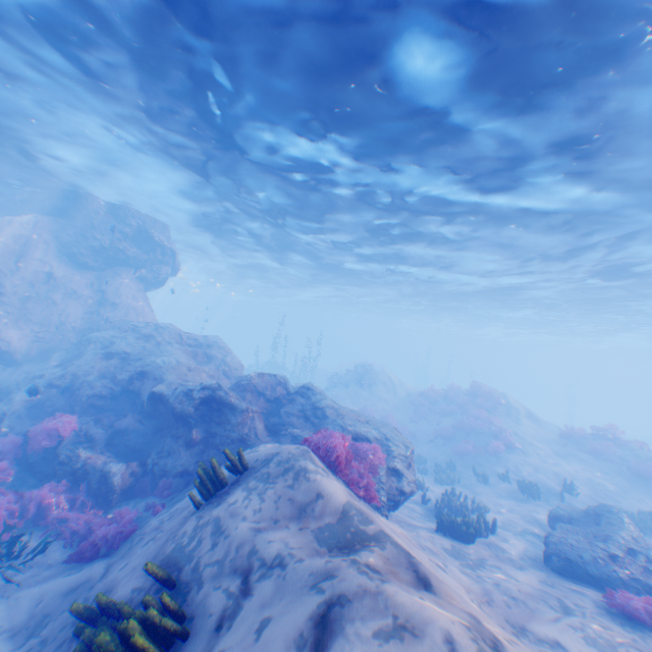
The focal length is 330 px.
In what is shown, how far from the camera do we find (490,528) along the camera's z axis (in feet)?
37.6

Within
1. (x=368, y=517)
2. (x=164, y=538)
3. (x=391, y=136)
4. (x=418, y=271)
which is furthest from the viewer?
(x=418, y=271)

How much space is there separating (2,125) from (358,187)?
49.6ft

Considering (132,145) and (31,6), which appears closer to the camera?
(31,6)

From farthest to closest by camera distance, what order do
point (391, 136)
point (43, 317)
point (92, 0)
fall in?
point (43, 317)
point (391, 136)
point (92, 0)

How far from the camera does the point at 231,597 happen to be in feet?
13.9

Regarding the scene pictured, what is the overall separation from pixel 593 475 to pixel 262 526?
20710mm

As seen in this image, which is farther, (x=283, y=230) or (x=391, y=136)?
(x=283, y=230)

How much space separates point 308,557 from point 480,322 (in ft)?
165

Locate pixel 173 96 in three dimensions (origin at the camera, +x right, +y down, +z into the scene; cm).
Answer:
(-482, -727, 1032)

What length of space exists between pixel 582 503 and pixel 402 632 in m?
17.9

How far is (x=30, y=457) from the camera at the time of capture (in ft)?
32.3

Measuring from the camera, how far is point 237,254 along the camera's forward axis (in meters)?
29.4

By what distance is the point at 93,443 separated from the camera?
33.4 feet

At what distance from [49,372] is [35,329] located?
16.2 feet

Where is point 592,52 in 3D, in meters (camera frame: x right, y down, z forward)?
(5.75, -5.91, 7.04)

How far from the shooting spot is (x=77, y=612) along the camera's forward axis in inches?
184

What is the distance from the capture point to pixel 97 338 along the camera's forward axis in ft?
52.7

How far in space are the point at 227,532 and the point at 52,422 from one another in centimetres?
821

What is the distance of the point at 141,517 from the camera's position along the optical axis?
872 cm

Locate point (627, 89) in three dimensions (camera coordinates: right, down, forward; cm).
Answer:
(717, -565, 777)

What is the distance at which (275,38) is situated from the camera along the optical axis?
7812mm
